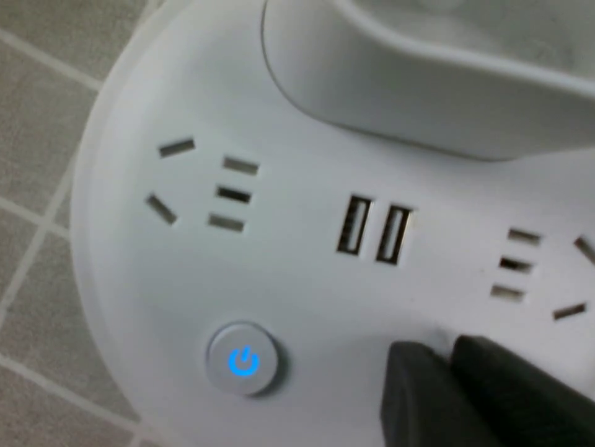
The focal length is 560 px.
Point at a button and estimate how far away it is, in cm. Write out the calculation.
Position in the image: (243, 354)
Edges: (207, 350), (277, 367)
Size in the image = sqrt((277 - 207)^2 + (367 - 350)^2) = 72 px
Real size: about 1.5 cm
Distance = focal length * real size / size in the image = 560 * 1.5 / 72 = 11.7 cm
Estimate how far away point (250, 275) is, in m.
0.120
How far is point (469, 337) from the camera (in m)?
0.117
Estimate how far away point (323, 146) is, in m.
0.118
